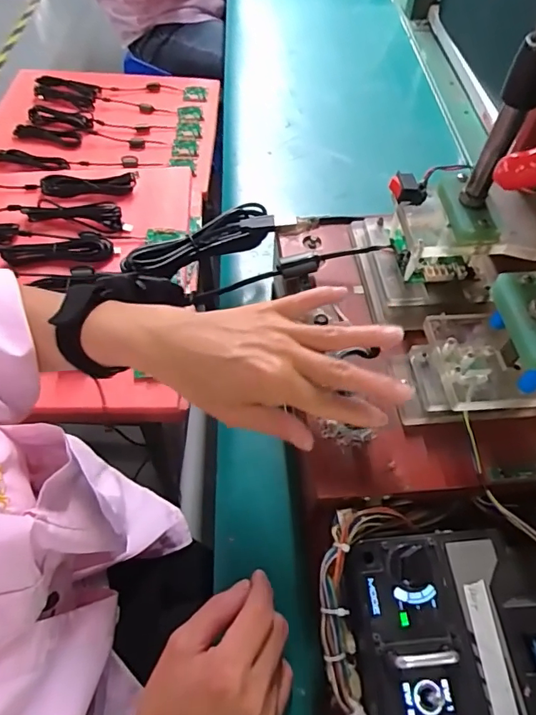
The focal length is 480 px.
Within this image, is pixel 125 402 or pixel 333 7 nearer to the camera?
pixel 125 402

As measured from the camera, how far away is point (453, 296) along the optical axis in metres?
0.359

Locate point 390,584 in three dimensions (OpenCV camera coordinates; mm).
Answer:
(68, 126, 272)

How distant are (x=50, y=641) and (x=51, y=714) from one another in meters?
0.035

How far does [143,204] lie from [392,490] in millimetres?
627

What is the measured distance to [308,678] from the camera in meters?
0.314

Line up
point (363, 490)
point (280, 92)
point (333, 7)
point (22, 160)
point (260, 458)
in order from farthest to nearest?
1. point (22, 160)
2. point (333, 7)
3. point (280, 92)
4. point (260, 458)
5. point (363, 490)

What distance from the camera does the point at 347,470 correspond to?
305 millimetres

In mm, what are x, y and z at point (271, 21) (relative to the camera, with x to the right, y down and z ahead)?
(6, -560, 776)

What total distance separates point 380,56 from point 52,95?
2.548 feet

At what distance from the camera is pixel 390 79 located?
733 mm

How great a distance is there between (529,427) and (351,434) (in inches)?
4.83

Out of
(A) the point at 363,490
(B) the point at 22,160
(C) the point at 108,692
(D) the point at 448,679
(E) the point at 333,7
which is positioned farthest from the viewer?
(B) the point at 22,160

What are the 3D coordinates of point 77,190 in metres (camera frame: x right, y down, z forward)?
(-0.305, -0.267, 0.755)

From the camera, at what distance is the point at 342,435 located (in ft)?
1.029

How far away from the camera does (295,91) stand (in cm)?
69.6

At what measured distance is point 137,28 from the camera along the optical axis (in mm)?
1236

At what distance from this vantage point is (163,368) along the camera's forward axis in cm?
28.2

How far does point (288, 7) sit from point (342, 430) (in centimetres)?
80.7

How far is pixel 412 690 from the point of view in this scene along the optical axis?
24.9cm

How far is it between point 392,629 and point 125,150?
1.017 metres

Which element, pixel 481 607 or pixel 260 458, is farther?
pixel 260 458

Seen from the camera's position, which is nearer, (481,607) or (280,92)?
(481,607)
